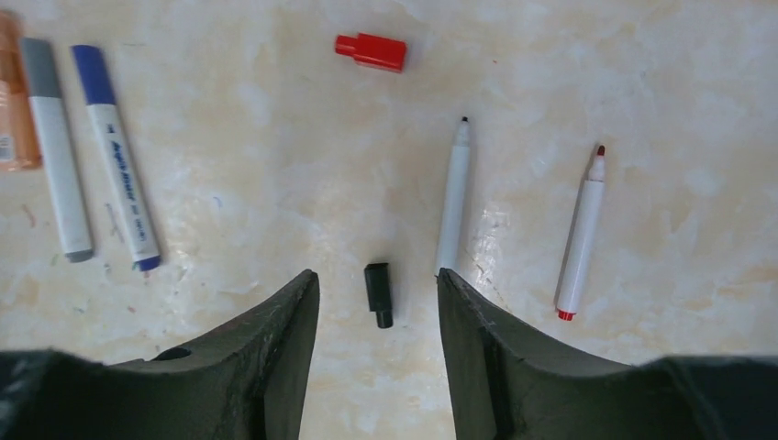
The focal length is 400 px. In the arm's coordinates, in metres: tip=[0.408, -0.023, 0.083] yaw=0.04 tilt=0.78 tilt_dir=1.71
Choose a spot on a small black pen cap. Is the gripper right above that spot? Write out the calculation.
Small black pen cap: at (379, 293)
Spot straight below the gripper: (393, 249)
Error right in the image ~ -0.006 m
Error up in the image ~ -0.023 m
Image right, in the arm's axes = (cos(yaw), sin(yaw)) = (cos(0.04), sin(0.04)) = (0.999, 0.040)
Image up, in the arm's axes = (-sin(yaw), cos(yaw)) = (-0.040, 0.999)
Move = error right * image right + error up * image up = -0.006 * (0.999, 0.040) + (-0.023) * (-0.040, 0.999) = (-0.005, -0.023) m
Goal = tip + move = (0.408, -0.023) + (-0.005, -0.023) = (0.403, -0.046) m
Length of the move = sqrt((-0.005)**2 + (-0.023)**2) = 0.024 m
Lined up (within 0.02 m)? 0.024 >= 0.02, so no
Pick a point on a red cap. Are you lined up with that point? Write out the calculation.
Red cap: at (372, 49)
Spot straight below the gripper: (393, 249)
Error right in the image ~ -0.008 m
Error up in the image ~ 0.098 m
Image right, in the arm's axes = (cos(yaw), sin(yaw)) = (cos(0.04), sin(0.04)) = (0.999, 0.040)
Image up, in the arm's axes = (-sin(yaw), cos(yaw)) = (-0.040, 0.999)
Move = error right * image right + error up * image up = -0.008 * (0.999, 0.040) + 0.098 * (-0.040, 0.999) = (-0.012, 0.098) m
Goal = tip + move = (0.408, -0.023) + (-0.012, 0.098) = (0.396, 0.075) m
Length of the move = sqrt((-0.012)**2 + 0.098**2) = 0.099 m
Lined up (within 0.02 m)? 0.099 >= 0.02, so no
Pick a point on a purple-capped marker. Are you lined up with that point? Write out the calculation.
Purple-capped marker: at (115, 155)
Spot straight below the gripper: (393, 249)
Error right in the image ~ -0.150 m
Error up in the image ~ 0.050 m
Image right, in the arm's axes = (cos(yaw), sin(yaw)) = (cos(0.04), sin(0.04)) = (0.999, 0.040)
Image up, in the arm's axes = (-sin(yaw), cos(yaw)) = (-0.040, 0.999)
Move = error right * image right + error up * image up = -0.150 * (0.999, 0.040) + 0.050 * (-0.040, 0.999) = (-0.152, 0.044) m
Goal = tip + move = (0.408, -0.023) + (-0.152, 0.044) = (0.256, 0.021) m
Length of the move = sqrt((-0.152)**2 + 0.044**2) = 0.158 m
Lined up (within 0.02 m)? 0.158 >= 0.02, so no
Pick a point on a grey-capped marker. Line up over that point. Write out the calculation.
Grey-capped marker: at (56, 146)
Spot straight below the gripper: (393, 249)
Error right in the image ~ -0.186 m
Error up in the image ~ 0.055 m
Image right, in the arm's axes = (cos(yaw), sin(yaw)) = (cos(0.04), sin(0.04)) = (0.999, 0.040)
Image up, in the arm's axes = (-sin(yaw), cos(yaw)) = (-0.040, 0.999)
Move = error right * image right + error up * image up = -0.186 * (0.999, 0.040) + 0.055 * (-0.040, 0.999) = (-0.188, 0.048) m
Goal = tip + move = (0.408, -0.023) + (-0.188, 0.048) = (0.220, 0.025) m
Length of the move = sqrt((-0.188)**2 + 0.048**2) = 0.194 m
Lined up to begin with (within 0.02 m)? 0.194 >= 0.02, so no
